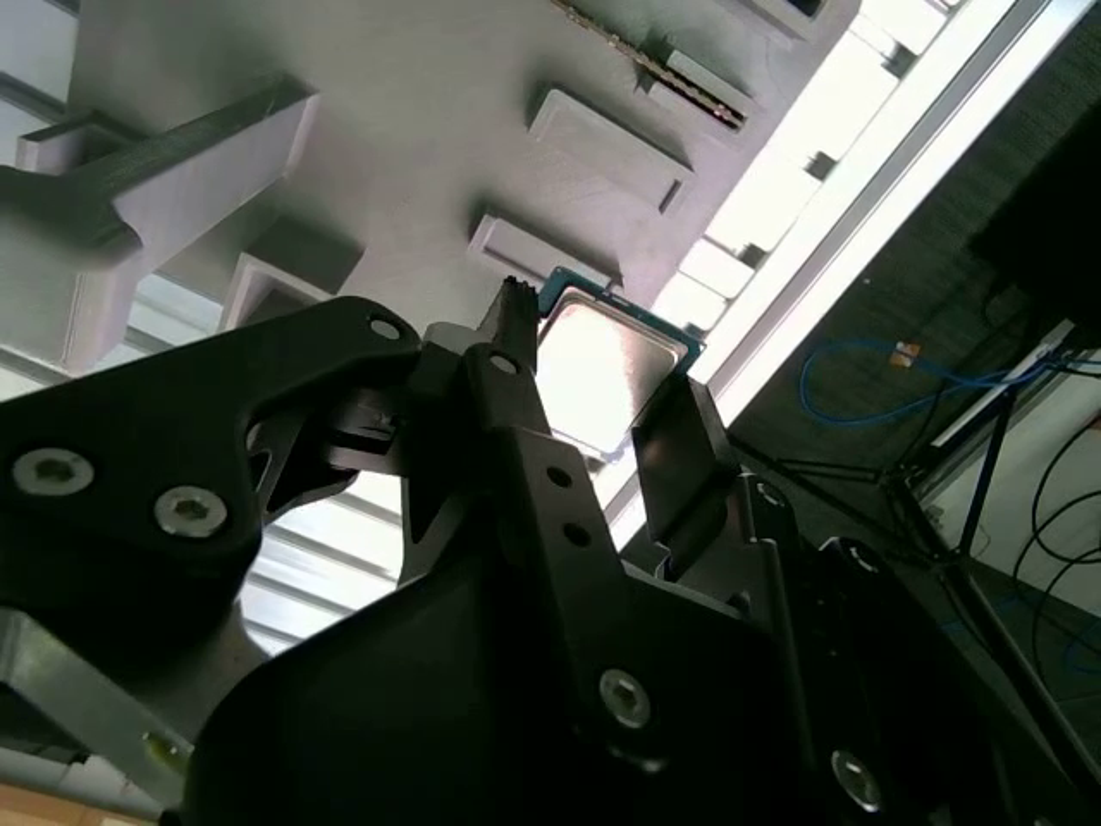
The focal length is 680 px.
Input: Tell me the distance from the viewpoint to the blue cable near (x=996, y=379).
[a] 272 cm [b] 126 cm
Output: [b]
